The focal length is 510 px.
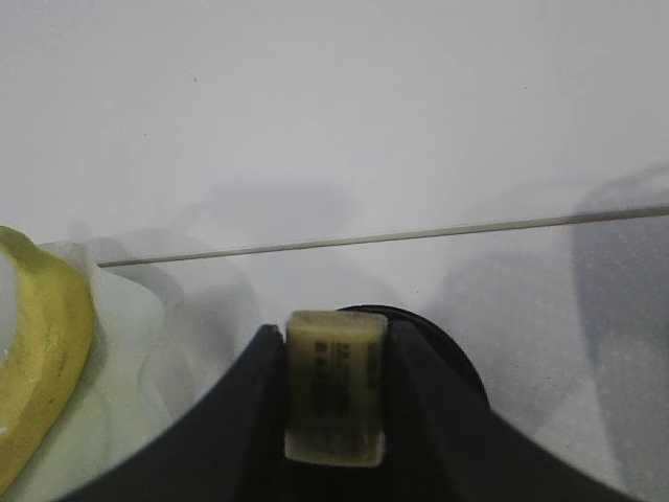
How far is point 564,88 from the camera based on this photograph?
347mm

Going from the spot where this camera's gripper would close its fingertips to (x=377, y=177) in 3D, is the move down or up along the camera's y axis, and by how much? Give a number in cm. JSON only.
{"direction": "up", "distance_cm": 6.2}

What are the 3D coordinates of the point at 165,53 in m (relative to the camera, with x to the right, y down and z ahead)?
(-0.152, -0.158, 0.460)

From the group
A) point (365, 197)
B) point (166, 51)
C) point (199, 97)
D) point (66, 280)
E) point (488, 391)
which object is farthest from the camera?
point (166, 51)

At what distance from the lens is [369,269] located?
31.6cm

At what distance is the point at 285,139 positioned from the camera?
38.1 cm

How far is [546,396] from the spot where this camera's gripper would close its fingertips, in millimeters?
187

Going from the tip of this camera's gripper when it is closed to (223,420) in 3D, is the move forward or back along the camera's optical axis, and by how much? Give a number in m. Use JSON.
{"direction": "back", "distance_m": 0.043}

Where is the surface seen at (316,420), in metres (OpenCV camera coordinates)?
(-0.004, 0.040, 0.110)

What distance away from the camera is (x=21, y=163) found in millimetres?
433

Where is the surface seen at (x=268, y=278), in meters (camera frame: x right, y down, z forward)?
(-0.044, 0.030, 0.328)

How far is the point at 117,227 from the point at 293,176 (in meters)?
0.135

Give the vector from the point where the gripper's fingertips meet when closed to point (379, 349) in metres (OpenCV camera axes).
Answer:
(0.010, -0.001, -0.014)

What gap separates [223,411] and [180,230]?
29.8 centimetres

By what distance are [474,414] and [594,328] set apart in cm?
22.6

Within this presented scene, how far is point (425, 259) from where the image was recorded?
1.020 ft

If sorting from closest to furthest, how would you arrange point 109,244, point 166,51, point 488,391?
1. point 488,391
2. point 109,244
3. point 166,51

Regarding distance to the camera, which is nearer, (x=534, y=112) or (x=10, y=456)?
(x=10, y=456)

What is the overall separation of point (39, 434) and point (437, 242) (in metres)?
0.257

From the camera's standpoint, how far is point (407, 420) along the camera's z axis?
0.090 metres

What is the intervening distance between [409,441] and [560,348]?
211mm

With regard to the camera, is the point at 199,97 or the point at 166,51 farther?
the point at 166,51

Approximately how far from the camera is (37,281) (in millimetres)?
280

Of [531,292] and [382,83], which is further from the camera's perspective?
[382,83]

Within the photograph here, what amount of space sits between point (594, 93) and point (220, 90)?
27.9 centimetres

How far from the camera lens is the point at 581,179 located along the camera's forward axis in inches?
12.36

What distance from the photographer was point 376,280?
312mm
